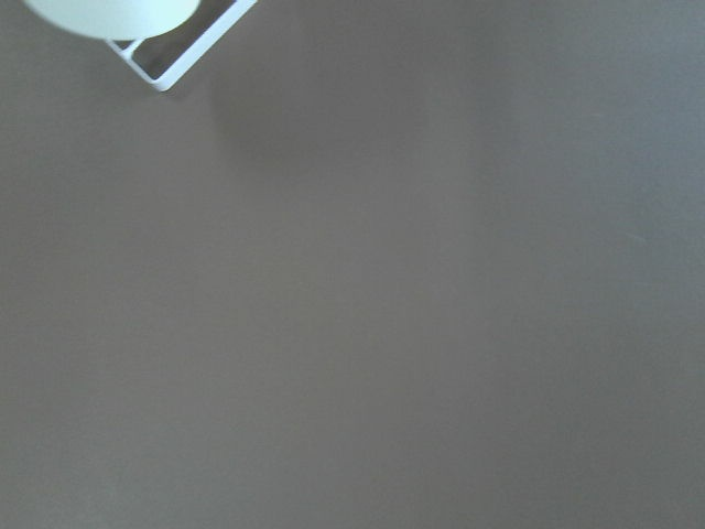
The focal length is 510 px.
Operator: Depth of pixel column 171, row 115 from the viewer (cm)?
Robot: 33.9
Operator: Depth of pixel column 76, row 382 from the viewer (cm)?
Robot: 33.2
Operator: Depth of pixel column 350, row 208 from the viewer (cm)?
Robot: 34.0
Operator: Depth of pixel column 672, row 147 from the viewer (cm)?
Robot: 35.6
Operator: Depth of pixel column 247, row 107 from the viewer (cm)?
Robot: 34.1
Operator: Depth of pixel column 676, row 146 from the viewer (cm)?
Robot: 35.7
